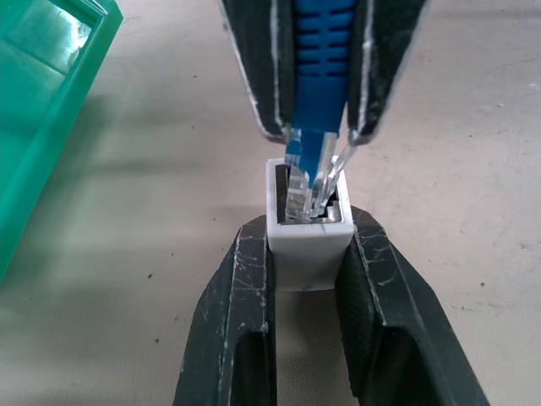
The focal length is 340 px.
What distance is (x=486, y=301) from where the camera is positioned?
3.21 inches

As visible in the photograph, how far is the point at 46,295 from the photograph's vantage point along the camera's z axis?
0.307ft

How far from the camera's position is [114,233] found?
10.2 cm

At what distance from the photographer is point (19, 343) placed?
0.087 m

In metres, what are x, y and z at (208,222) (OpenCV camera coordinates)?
(-0.018, 0.005, 0.101)

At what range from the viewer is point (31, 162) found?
0.294 ft

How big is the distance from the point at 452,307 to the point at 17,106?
12.6cm

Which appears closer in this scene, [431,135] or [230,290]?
[230,290]

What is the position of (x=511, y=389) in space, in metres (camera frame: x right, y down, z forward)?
(0.052, 0.040, 0.071)

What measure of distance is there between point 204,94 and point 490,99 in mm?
105

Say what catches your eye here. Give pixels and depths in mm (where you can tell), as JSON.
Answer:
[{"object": "blue cable", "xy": [319, 52]}, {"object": "white coupler", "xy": [309, 227], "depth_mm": 69}]

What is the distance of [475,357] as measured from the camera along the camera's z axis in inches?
2.95

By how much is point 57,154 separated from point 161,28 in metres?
0.094

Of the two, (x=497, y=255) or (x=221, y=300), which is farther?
(x=497, y=255)

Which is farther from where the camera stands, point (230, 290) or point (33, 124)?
point (33, 124)

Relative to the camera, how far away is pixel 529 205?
0.095 meters

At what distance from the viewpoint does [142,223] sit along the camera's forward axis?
0.103 metres

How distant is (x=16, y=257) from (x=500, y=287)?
0.136m
